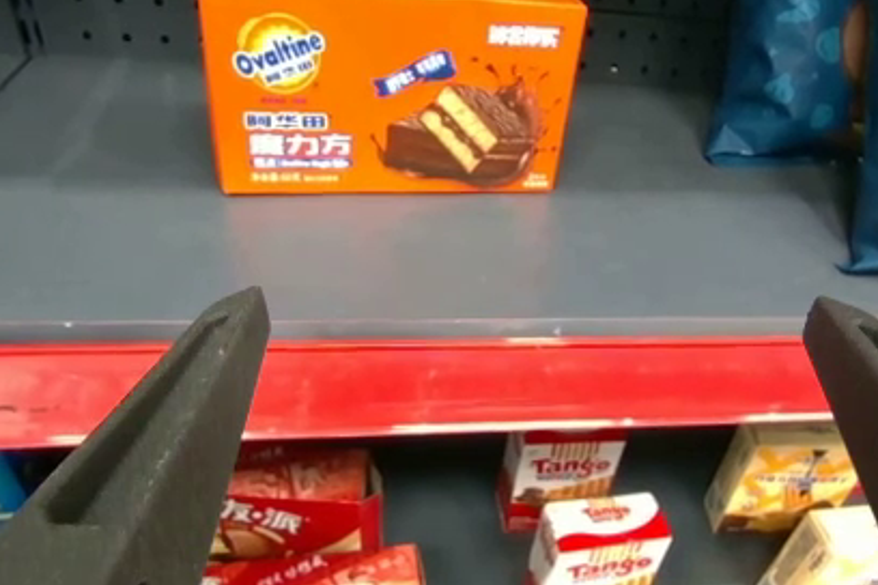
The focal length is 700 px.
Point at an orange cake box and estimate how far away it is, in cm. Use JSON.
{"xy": [392, 76], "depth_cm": 32.4}
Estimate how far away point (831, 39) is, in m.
0.41
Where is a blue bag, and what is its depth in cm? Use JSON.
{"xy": [788, 112], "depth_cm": 43.0}
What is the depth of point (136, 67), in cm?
44.9
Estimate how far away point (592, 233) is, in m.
0.36
